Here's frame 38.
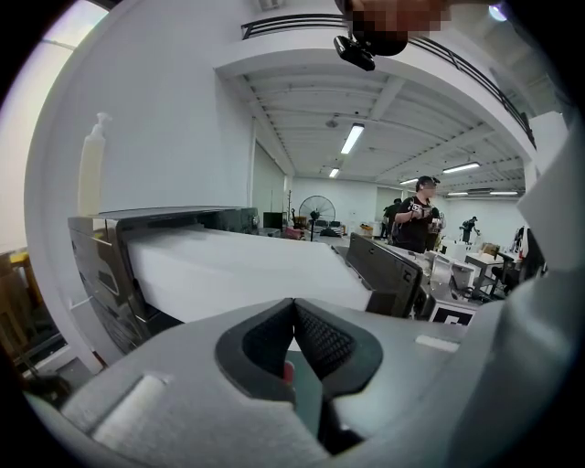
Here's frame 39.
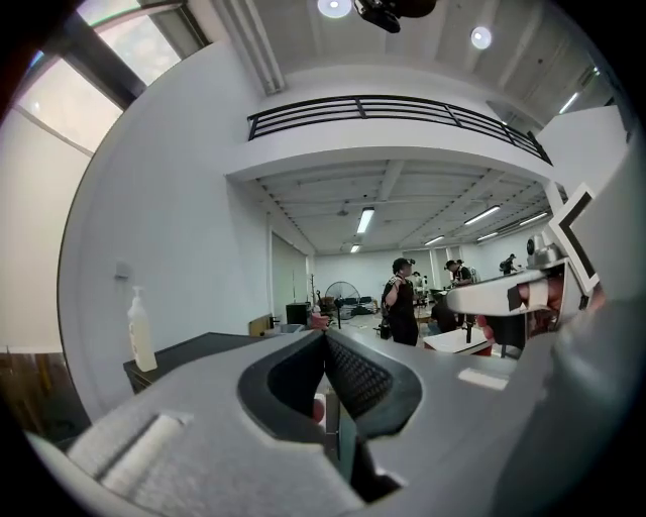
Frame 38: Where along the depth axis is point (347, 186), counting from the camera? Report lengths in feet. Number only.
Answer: 16.0
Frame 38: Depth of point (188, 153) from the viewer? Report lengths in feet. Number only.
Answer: 3.0
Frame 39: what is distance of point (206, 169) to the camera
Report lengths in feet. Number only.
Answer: 3.7
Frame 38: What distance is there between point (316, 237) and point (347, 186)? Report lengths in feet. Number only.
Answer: 7.5
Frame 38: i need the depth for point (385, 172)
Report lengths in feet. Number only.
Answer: 14.1
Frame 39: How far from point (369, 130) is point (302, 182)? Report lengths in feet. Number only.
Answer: 3.8
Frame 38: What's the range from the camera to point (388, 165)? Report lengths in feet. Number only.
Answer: 12.6
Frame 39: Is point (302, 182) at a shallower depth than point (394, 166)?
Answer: No
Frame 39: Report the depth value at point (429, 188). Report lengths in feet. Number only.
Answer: 7.5
